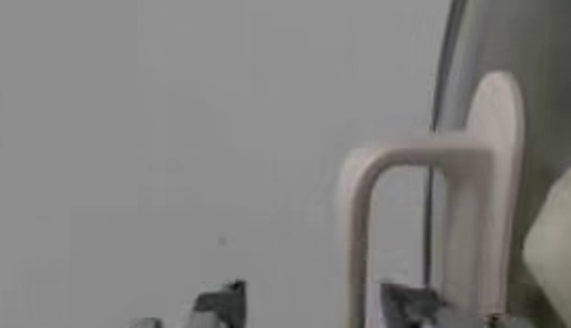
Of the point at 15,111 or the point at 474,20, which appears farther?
the point at 15,111

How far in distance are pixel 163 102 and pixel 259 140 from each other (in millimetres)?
72

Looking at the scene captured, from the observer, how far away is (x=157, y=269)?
0.500 metres

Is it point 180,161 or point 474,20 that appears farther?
point 180,161

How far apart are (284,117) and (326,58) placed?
51 millimetres

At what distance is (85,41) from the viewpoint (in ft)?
1.578

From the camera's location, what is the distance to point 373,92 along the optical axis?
495mm

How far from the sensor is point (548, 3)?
27.0 cm

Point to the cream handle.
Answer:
(356, 240)

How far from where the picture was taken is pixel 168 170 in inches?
19.42

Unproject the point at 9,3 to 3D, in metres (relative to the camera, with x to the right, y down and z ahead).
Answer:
(-0.193, -0.112, 0.477)

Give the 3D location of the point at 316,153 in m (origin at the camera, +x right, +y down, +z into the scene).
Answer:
(0.022, -0.008, 0.497)

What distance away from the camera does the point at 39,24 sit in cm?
47.9

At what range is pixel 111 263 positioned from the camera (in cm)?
49.8

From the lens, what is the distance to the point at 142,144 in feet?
1.609

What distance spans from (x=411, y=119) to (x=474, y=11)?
0.213 m

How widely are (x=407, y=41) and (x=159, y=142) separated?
7.45 inches
